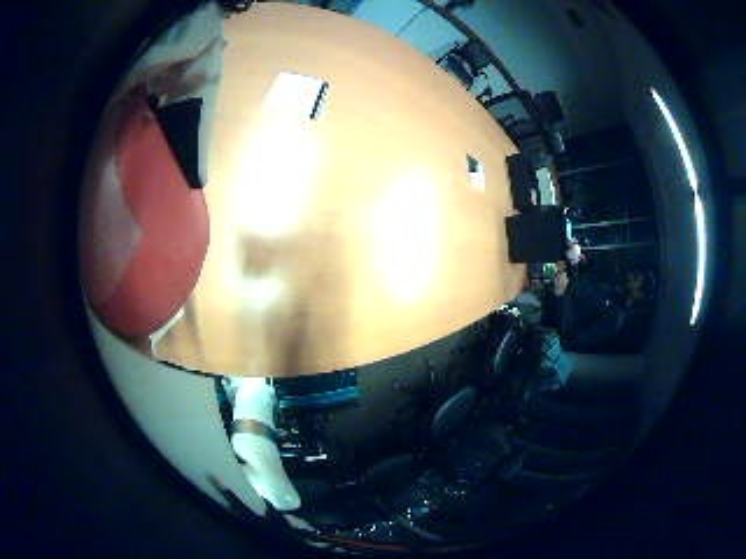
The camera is 39.5cm above the tabletop.
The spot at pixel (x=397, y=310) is 0.0cm above the tabletop.
